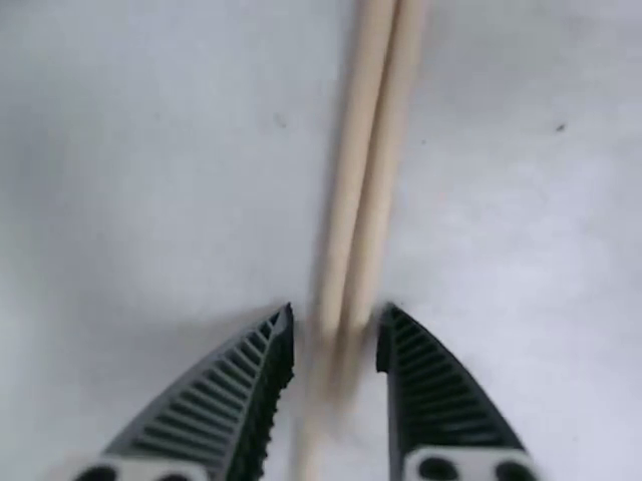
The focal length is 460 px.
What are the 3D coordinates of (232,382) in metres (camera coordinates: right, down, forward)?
(-0.017, 0.032, 0.100)

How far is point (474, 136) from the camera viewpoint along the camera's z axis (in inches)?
4.20

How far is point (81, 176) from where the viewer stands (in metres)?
0.111

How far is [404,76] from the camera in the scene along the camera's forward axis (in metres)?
0.100

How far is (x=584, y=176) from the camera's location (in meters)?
0.110

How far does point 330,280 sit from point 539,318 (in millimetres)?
60

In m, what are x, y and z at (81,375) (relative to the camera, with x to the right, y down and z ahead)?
(-0.070, 0.043, 0.140)

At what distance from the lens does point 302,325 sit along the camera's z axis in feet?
0.442

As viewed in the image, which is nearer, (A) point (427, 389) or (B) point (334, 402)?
(A) point (427, 389)

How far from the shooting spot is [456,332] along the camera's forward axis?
5.20 inches

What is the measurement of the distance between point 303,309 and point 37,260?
0.237ft

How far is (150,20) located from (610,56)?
0.324ft

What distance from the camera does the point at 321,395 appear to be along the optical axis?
0.143 metres

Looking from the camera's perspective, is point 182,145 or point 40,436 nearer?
point 182,145

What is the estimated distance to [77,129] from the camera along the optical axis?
0.106 meters

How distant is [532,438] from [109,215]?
0.484 feet

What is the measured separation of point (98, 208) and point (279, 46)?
0.196 feet

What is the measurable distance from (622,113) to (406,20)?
54 millimetres

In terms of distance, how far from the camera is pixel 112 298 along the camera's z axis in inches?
5.01

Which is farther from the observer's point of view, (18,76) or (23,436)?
(23,436)

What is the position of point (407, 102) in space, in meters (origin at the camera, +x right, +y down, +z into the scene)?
(0.022, -0.030, 0.103)
